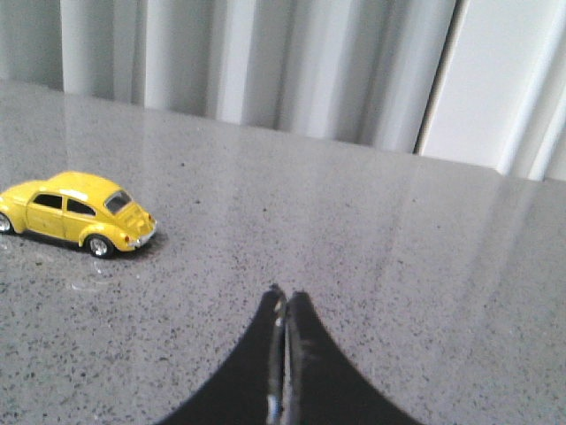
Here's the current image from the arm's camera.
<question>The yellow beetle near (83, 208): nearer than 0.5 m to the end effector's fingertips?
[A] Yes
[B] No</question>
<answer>A</answer>
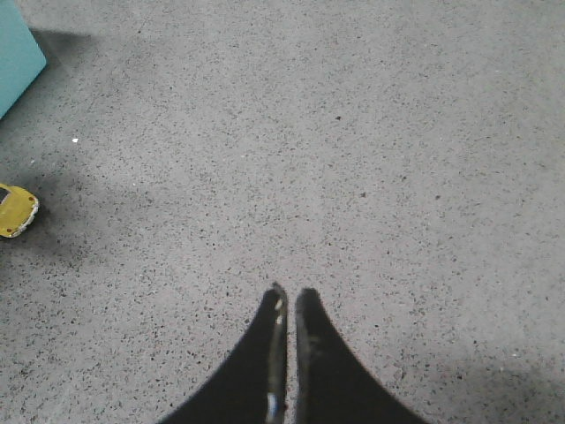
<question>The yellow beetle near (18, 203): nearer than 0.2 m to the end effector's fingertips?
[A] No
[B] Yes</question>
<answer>A</answer>
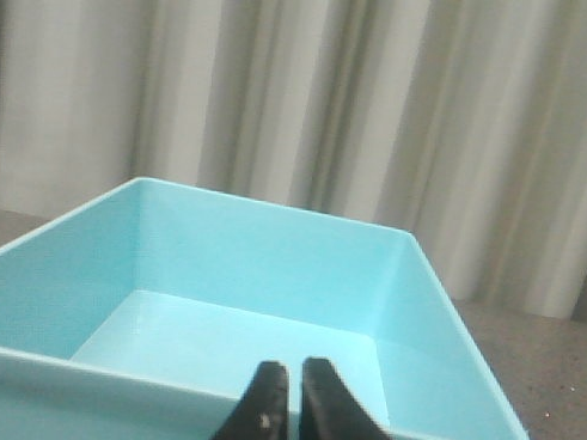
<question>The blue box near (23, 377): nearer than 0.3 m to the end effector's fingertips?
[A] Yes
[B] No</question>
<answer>A</answer>
